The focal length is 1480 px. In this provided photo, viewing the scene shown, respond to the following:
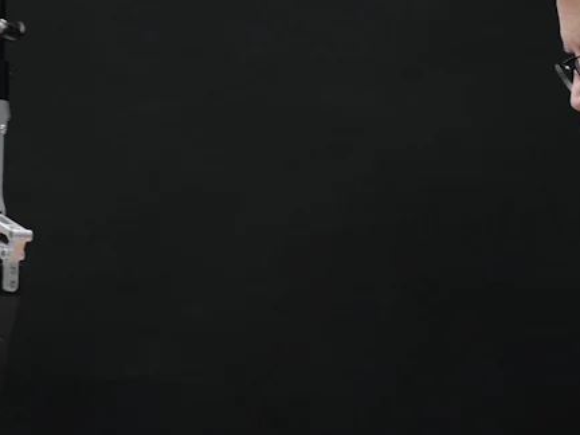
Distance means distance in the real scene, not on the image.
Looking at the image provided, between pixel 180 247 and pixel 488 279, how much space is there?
75cm

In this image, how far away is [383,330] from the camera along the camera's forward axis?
11.8ft

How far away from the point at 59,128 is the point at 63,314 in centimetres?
44

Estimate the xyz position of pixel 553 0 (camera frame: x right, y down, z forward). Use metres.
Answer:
(0.63, -0.52, 3.63)

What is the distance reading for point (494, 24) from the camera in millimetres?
3642

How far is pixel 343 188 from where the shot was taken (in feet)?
11.8

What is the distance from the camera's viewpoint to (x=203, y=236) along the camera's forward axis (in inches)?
139

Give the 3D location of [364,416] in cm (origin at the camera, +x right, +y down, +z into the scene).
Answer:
(18, 48, 360)

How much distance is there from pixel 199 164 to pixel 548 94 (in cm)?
86

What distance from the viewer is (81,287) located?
11.5 ft

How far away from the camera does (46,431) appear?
3.49 meters

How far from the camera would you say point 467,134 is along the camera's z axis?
364 centimetres

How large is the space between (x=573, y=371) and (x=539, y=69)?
0.74m

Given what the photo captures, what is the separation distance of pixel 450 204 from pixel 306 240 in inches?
14.2

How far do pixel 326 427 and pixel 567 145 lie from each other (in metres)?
0.90

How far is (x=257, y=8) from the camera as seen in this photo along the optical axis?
3.57m

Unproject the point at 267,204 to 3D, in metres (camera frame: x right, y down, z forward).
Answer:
(-0.05, -0.03, 3.56)

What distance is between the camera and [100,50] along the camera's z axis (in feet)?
11.5
